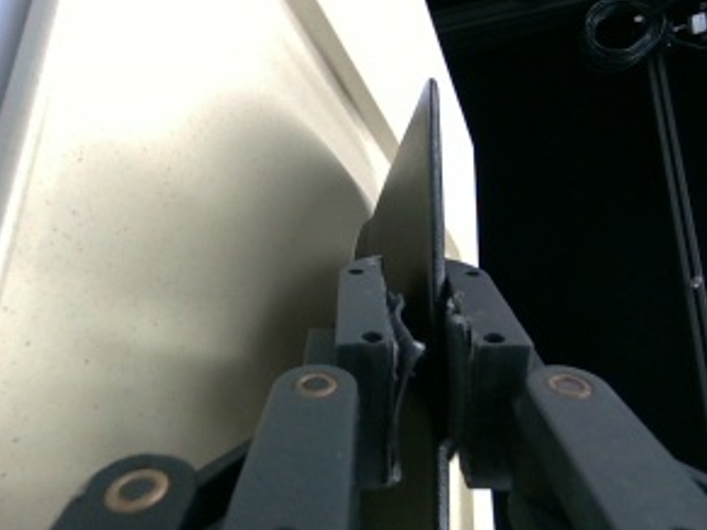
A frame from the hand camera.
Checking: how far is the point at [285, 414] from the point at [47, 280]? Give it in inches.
2.0
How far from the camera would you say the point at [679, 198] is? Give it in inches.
46.8
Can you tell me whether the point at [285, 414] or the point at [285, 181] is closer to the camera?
point at [285, 414]
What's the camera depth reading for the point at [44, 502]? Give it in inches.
3.3
